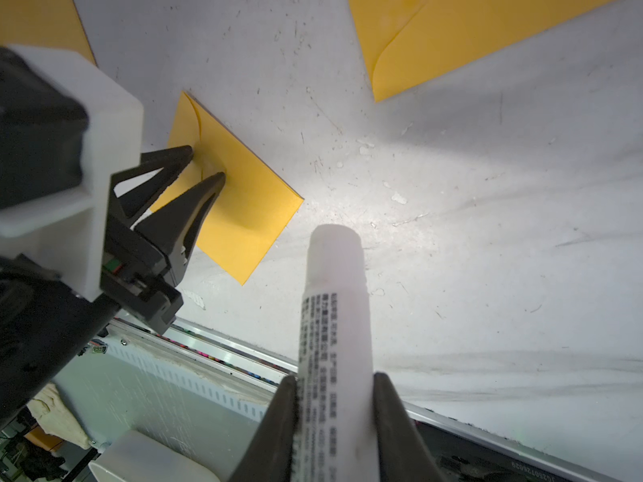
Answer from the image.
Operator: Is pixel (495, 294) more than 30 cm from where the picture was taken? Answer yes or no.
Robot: no
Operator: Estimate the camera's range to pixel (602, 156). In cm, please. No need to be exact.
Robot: approximately 13 cm
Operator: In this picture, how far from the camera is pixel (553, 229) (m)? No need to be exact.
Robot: approximately 0.15 m
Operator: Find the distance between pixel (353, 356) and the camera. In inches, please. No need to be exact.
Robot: approximately 3 in
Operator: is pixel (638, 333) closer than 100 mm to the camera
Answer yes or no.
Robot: no
